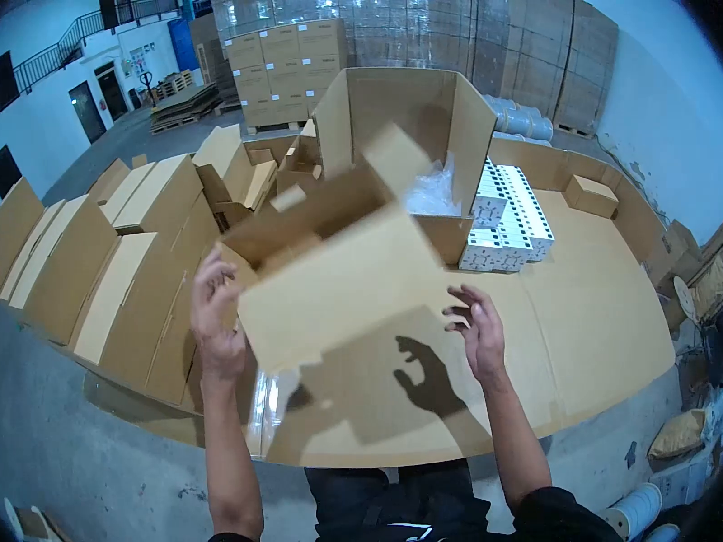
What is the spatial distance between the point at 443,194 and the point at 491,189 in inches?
5.76

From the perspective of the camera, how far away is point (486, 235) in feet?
1.918

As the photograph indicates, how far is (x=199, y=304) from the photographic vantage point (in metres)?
0.267

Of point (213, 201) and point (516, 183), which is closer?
point (213, 201)

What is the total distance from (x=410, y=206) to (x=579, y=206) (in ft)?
2.217

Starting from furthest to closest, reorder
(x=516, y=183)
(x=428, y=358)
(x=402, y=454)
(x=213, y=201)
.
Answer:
1. (x=516, y=183)
2. (x=213, y=201)
3. (x=428, y=358)
4. (x=402, y=454)

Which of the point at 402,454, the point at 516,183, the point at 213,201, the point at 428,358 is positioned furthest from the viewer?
the point at 516,183

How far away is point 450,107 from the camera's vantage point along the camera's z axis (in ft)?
1.997

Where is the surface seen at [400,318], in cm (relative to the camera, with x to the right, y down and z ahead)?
(8.0, 9.6, 55.8)

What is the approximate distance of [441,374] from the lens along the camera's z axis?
48.9 cm

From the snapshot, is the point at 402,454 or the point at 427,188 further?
the point at 427,188

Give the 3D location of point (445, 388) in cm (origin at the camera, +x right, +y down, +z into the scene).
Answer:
(16.1, 22.0, 47.2)

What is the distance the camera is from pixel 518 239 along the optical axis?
0.573 m

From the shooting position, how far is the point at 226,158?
576 mm

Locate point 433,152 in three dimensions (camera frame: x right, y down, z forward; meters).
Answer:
(0.202, -0.326, 0.699)

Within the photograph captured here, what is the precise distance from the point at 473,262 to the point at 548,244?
0.224 metres

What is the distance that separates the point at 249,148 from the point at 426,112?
1.682 ft

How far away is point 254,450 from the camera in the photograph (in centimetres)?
39.5

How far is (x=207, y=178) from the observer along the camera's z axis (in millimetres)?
526

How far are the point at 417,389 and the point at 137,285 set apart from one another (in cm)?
48.5

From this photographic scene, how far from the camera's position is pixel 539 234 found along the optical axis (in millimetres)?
583

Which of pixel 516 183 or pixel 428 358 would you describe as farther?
pixel 516 183

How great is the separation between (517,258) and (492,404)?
1.208ft
